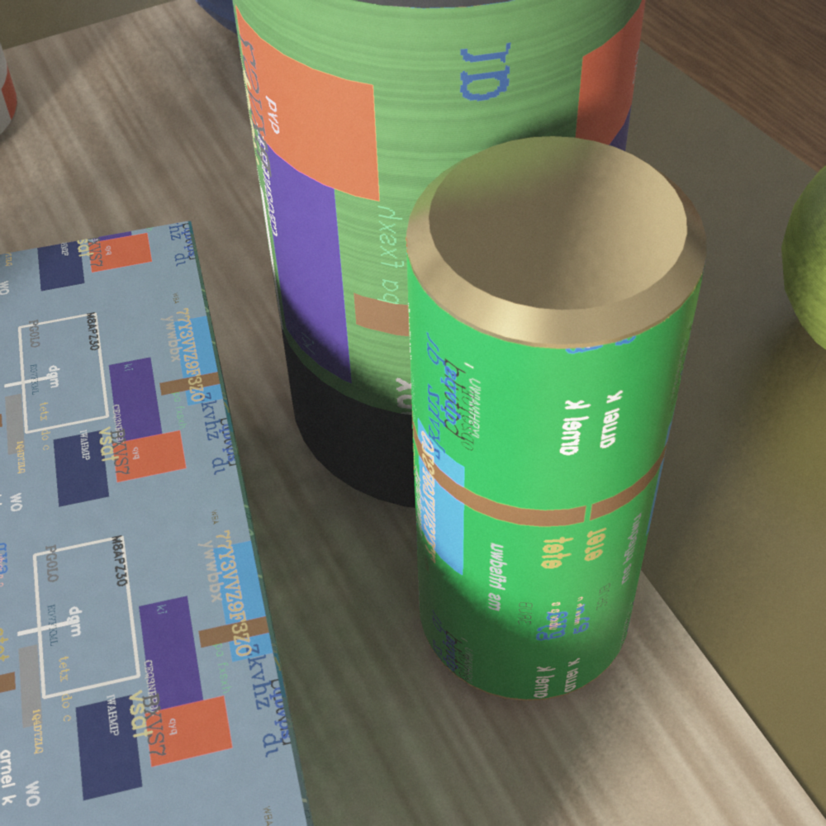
Report the depth value at the can at x=543, y=401. (Unit: mm) No need to be exact. 222 mm or so.
Report the depth value at pixel x=505, y=573. (Unit: mm) No need to be exact. 266 mm or so.
Report the depth value at pixel x=337, y=734. (Unit: mm) No need to be exact. 307 mm or so.
Report the depth value at pixel x=243, y=497. (Unit: mm) No need to be exact. 263 mm or so.
Report the depth value at pixel x=414, y=557. (Unit: mm) No need to be exact. 339 mm or so.
Report the depth value at pixel x=59, y=736. (Unit: mm) No need to be exact. 230 mm or so.
